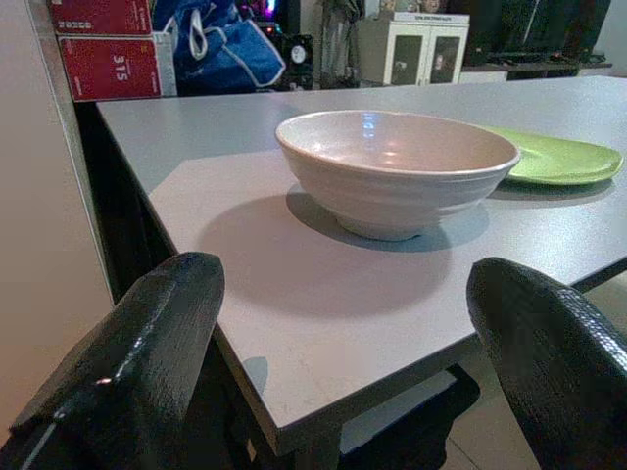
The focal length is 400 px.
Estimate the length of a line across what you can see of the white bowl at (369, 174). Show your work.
Physical span ≈ 12.2 cm
Edges: (291, 170), (498, 182)
Span in the image = sqrt((498 - 291)^2 + (182 - 170)^2) = 207 px
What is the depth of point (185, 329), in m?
0.08
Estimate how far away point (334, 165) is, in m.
0.21
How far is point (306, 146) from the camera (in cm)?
31.4
